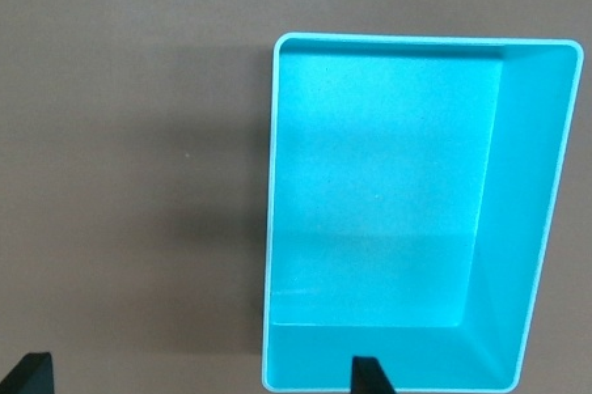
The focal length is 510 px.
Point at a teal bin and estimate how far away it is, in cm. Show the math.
Location: (418, 147)
Edges: (269, 210), (550, 220)
Apparent size = sqrt((550 - 269)^2 + (220 - 210)^2) = 281 px
Real size: about 25.3 cm
Distance = focal length * real size / apparent size = 510 * 25.3 / 281 = 45.9 cm
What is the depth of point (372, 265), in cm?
54.3
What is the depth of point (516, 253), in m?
0.466
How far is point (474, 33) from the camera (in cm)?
47.9
